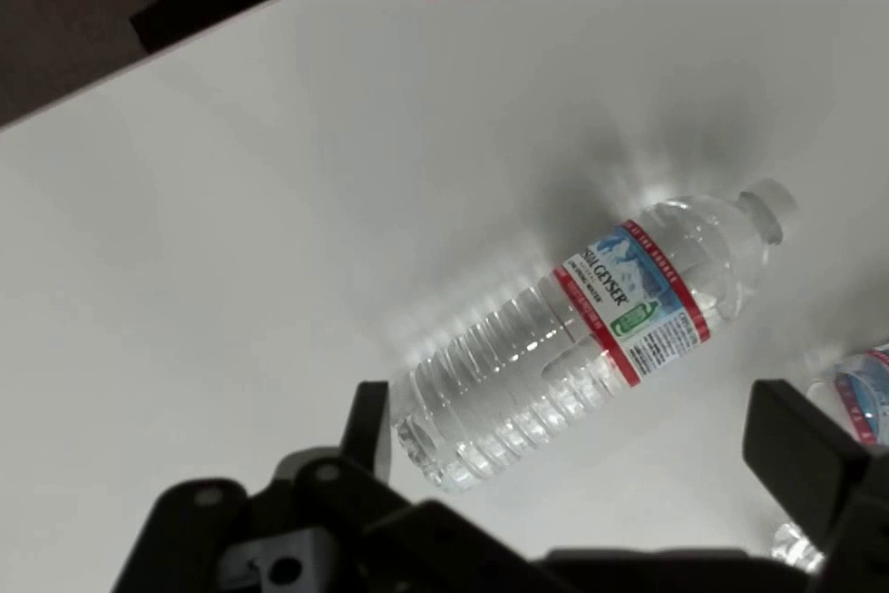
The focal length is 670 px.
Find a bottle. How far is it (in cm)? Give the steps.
Pixel: (636, 301)
Endpoints: (405, 446), (792, 200)
Size in the image = sqrt((792 - 405)**2 + (446 - 200)**2) = 459 px
Real size ~ 20.7 cm
Depth = focal length * real size / size in the image = 670 * 20.7 / 459 = 30.2 cm
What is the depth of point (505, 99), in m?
0.309
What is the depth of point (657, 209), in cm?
29.2
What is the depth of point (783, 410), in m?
0.142
